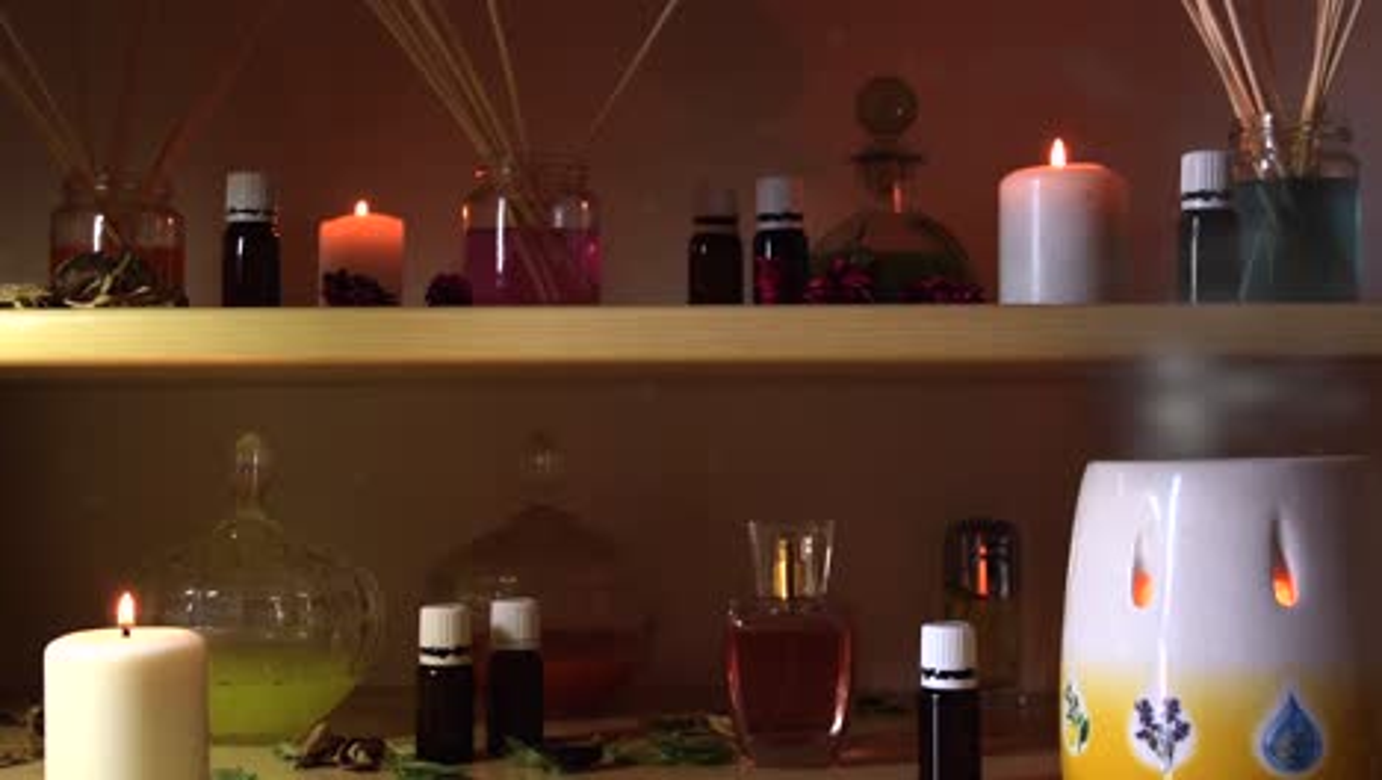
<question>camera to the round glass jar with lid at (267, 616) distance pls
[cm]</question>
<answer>That's 138.0 centimetres.</answer>
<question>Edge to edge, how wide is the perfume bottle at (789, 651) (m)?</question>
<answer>Best guess: 0.056 metres.</answer>
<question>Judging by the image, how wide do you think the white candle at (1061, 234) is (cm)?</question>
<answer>Around 6.0 centimetres, I'd say.</answer>
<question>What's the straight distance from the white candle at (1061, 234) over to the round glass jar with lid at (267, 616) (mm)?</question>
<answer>Roughly 422 millimetres.</answer>
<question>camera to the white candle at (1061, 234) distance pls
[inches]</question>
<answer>52.5 inches from the camera.</answer>
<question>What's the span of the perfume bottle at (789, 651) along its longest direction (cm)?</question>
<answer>It comes to about 11.1 centimetres.</answer>
